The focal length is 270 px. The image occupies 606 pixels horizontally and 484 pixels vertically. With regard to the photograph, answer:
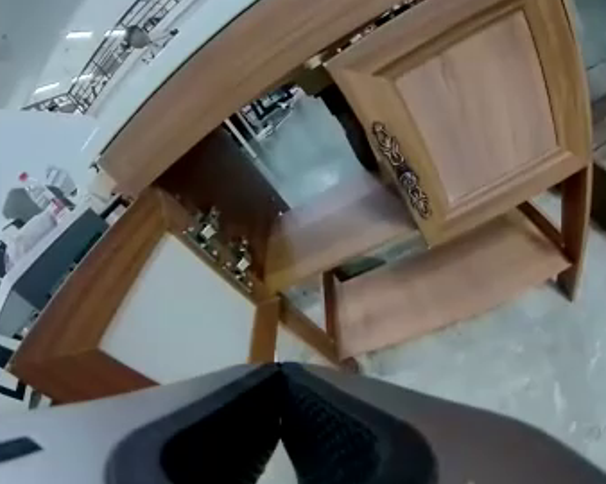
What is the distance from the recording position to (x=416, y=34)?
213 millimetres

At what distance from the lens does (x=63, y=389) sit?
146 mm

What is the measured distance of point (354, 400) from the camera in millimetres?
78

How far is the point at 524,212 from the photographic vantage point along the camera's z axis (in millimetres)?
559

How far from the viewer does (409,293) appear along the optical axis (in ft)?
2.072

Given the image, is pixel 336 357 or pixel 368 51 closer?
pixel 368 51

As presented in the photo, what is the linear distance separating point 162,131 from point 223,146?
0.326 meters

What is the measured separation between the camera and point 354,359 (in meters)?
0.694

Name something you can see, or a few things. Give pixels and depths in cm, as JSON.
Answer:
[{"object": "wooden shelf", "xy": [343, 223], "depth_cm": 47.2}]

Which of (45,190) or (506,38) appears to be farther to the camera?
(45,190)

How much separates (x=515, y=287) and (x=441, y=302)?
0.159 m

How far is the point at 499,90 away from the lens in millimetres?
242

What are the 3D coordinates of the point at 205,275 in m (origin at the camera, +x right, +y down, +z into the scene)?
(-0.129, 0.045, 0.346)

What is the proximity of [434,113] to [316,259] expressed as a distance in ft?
0.914

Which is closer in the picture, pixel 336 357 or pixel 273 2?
pixel 273 2

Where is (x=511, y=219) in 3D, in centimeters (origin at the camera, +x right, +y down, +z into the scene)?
(50.6, -5.1, 57.4)

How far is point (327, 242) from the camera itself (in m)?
0.464

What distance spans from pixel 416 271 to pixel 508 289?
0.217m
